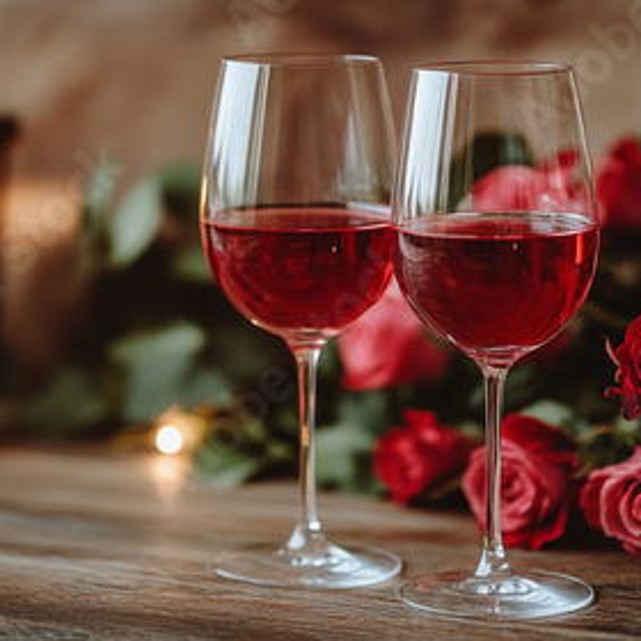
What depth does the camera see the wine glass stem located at (493, 477) at? I need it in inches. Roughly is fine. Write numbers in words.
=> Thirty-four inches.
Straight-line distance, the wine glass stem located at (493, 477) to the red wine located at (497, 275)? I need it in inches. Roughly is fine. Write numbers in words.
=> Four inches.
How far off is the point at (129, 248) from the wine glass located at (495, 268)? I need it in inches. Roughly is fine. Write numbers in words.
=> Fifteen inches.
how far the point at (511, 37) from the point at (232, 426)
I need it in inches. Roughly is fine. Write numbers in words.
=> Ten inches.
which one closer to camera, the red wine located at (497, 275) or the point at (129, 248)?
=> The red wine located at (497, 275).
What's the range from the camera to the wine glass located at (495, 268)? I need it in inches. Roughly is fine. Write numbers in words.
=> Thirty-two inches.
Work out which of the point at (511, 37) and the point at (529, 243) is closer to the camera.
=> The point at (529, 243).
Is the separation between the point at (232, 426) and the camera under 100 inches? Return a boolean.
=> True
